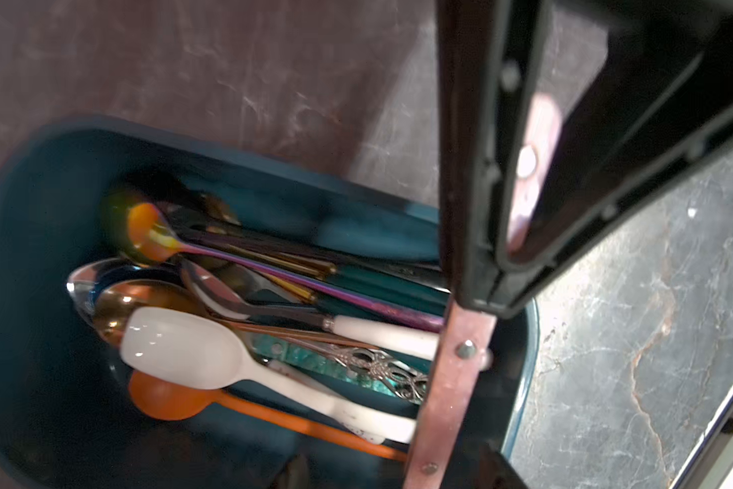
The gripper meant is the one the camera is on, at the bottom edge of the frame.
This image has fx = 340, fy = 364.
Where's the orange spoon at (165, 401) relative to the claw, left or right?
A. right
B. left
B.
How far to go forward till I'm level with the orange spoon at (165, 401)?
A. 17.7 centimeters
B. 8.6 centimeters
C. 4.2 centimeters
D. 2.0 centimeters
B.
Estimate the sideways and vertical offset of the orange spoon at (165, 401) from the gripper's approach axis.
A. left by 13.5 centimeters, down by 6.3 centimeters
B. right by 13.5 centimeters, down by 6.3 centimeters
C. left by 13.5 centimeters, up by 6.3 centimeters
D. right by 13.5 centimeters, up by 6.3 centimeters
A.
